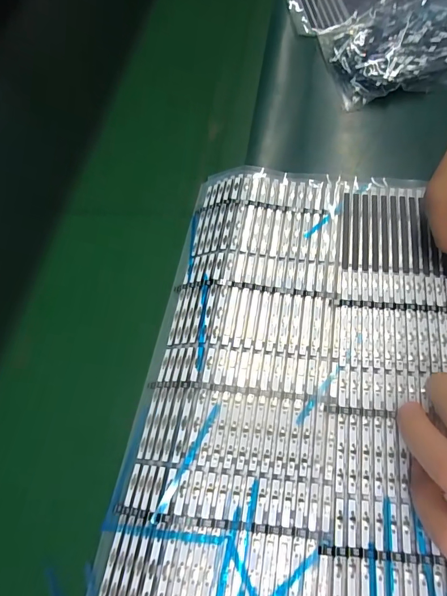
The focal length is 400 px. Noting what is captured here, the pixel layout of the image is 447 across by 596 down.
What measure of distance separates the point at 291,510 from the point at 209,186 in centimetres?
21.8

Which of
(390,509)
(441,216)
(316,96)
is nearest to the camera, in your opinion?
(390,509)

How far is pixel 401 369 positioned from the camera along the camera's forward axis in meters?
0.21

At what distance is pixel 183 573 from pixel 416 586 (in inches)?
4.21

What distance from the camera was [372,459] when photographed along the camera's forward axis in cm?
20.2

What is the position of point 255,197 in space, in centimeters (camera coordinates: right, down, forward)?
(2.6, -7.3, 27.8)

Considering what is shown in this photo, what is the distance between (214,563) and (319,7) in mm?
454

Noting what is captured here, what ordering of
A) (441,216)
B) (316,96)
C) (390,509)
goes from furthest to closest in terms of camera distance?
(316,96) → (441,216) → (390,509)

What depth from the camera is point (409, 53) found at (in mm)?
296

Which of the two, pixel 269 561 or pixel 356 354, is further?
pixel 356 354

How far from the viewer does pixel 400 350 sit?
219mm

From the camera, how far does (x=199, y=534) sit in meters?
0.21

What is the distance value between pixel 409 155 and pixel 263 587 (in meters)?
0.28

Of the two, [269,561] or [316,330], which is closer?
[269,561]

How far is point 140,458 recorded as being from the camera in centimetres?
23.6

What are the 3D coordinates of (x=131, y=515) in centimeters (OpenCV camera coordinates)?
(-4.1, 10.6, 22.3)

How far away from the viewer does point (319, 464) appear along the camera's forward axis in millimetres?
208

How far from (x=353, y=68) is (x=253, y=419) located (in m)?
0.29

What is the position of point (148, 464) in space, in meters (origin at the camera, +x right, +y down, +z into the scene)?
(-0.034, 0.085, 0.230)

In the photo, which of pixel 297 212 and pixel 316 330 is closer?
pixel 316 330

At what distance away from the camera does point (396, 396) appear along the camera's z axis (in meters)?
0.21

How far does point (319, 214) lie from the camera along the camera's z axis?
268 millimetres

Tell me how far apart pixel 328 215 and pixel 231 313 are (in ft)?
0.31
